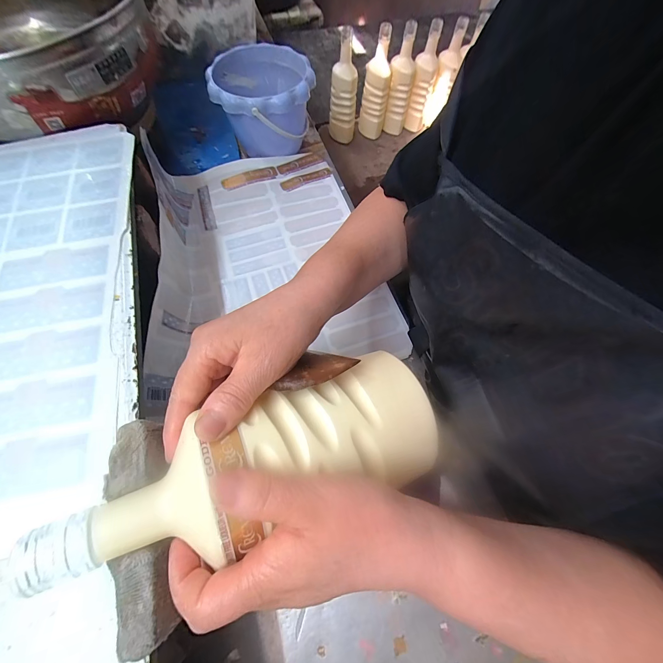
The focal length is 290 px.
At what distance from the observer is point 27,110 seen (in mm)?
296

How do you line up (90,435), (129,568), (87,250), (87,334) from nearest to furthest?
(129,568), (90,435), (87,334), (87,250)

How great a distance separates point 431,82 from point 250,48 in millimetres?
700

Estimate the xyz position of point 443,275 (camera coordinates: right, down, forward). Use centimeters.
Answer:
(9.1, -4.6, 23.5)

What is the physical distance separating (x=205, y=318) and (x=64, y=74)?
277mm

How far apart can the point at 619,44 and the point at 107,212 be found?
419 mm

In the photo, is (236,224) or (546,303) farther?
(236,224)

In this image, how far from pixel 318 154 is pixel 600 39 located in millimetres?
404

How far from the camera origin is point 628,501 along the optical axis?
0.174m

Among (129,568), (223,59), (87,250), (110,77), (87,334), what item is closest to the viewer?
(129,568)

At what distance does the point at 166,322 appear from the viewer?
0.333 m

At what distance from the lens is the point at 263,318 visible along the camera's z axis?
0.190 meters

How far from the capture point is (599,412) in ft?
0.565

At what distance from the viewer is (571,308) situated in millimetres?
169

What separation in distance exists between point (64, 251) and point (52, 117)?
6.73 inches

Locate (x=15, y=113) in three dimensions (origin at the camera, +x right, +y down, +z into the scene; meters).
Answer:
(-0.322, -0.223, 0.295)

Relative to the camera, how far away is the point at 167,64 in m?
0.546

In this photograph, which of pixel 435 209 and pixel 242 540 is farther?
pixel 435 209

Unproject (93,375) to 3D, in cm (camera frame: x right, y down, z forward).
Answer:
(-18.4, 3.4, 22.3)

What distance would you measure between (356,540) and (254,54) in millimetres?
627

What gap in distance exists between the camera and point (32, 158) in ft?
1.007

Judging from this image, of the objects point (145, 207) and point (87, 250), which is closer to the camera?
point (87, 250)

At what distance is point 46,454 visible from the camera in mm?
202
